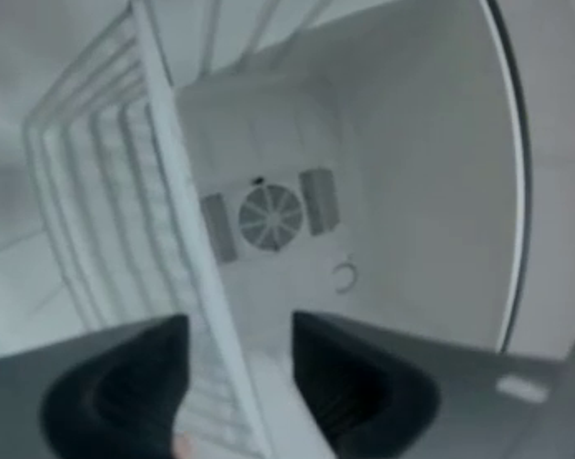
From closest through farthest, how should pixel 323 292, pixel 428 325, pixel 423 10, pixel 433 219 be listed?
1. pixel 423 10
2. pixel 433 219
3. pixel 428 325
4. pixel 323 292

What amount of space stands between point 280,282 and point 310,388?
0.248 m

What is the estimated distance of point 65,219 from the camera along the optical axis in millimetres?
216

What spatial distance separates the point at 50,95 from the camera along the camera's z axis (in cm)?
12.9

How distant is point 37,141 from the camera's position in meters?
0.172

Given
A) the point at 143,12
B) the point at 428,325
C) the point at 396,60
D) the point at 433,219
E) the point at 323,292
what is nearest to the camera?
the point at 143,12

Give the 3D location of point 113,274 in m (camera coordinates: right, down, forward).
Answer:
(-0.205, 0.061, 0.256)

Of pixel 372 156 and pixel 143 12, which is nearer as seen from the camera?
pixel 143 12

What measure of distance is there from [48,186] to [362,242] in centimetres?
40.6

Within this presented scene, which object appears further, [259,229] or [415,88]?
[259,229]

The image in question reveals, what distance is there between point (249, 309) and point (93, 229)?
0.725ft

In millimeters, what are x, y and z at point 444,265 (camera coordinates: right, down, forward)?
(164, 41, 249)

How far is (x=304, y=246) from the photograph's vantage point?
336mm

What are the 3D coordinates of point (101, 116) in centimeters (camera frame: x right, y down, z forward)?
(-20.5, -12.2, 21.1)

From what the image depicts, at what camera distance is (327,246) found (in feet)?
1.144

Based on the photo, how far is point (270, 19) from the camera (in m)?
0.142

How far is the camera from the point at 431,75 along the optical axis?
0.181m

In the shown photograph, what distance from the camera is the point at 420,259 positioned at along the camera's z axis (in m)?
0.278

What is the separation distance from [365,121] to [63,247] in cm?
37.7

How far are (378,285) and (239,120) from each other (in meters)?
0.297

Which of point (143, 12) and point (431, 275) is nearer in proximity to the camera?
point (143, 12)

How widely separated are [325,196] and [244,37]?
0.218 m

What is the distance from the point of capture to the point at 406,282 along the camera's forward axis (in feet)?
1.009
